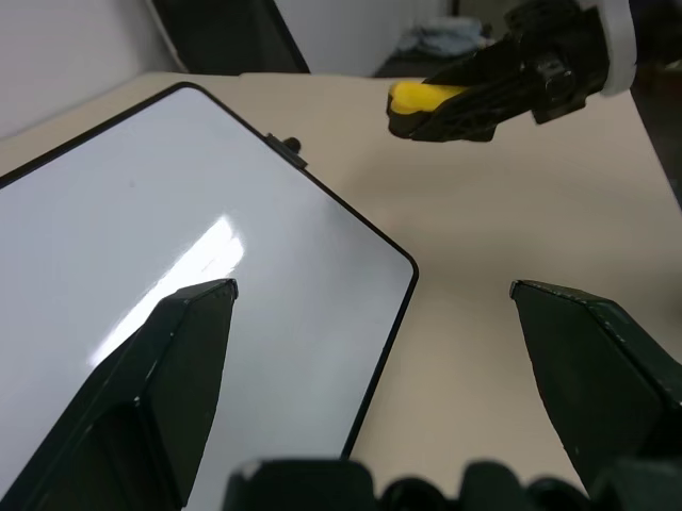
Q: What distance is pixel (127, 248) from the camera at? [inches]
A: ~7.7 in
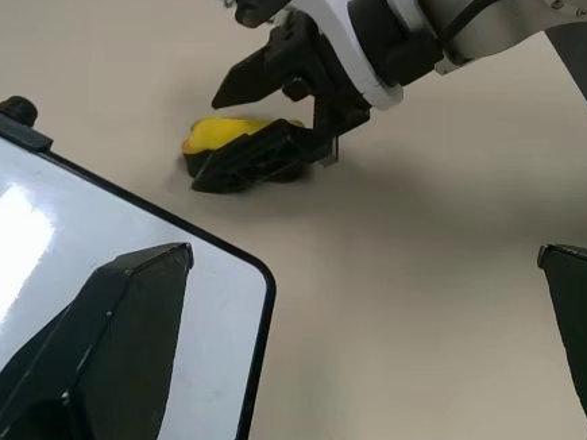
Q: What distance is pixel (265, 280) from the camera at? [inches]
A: ~9.1 in
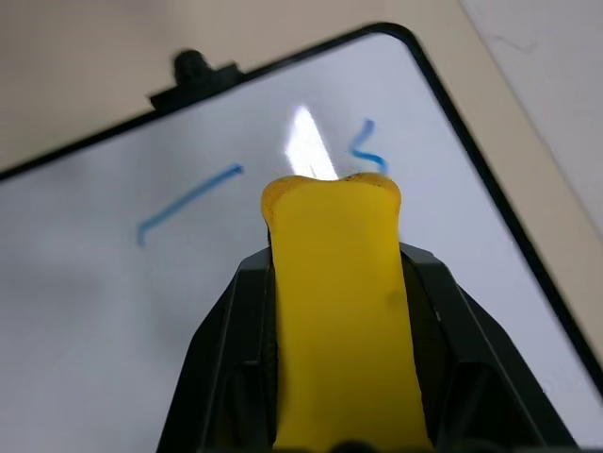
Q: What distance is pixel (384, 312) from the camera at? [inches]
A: ~3.1 in
